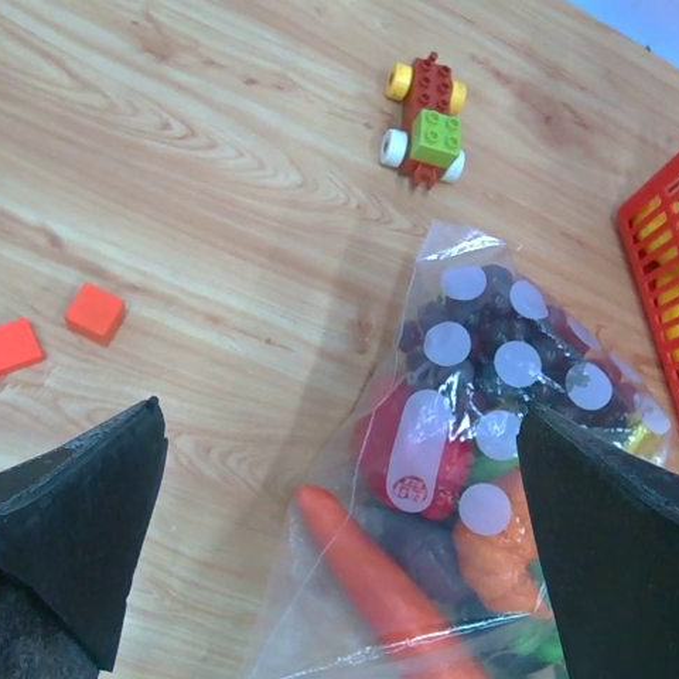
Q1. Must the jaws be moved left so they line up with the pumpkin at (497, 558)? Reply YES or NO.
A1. NO

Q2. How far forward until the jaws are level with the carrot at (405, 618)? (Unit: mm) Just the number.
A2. 10

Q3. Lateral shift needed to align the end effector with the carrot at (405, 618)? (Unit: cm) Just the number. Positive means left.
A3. -3.2

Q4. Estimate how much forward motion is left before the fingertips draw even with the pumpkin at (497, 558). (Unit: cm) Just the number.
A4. 2.9

